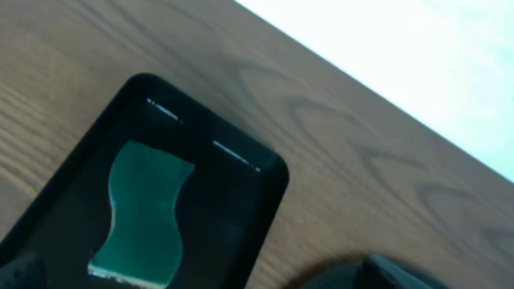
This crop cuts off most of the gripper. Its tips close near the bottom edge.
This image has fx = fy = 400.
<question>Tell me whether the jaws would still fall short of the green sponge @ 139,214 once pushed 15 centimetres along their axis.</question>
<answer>yes</answer>
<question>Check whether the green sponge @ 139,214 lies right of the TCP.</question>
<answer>no</answer>
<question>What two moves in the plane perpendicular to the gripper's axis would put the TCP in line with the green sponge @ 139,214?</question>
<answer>left 5.4 centimetres and down 14.0 centimetres</answer>
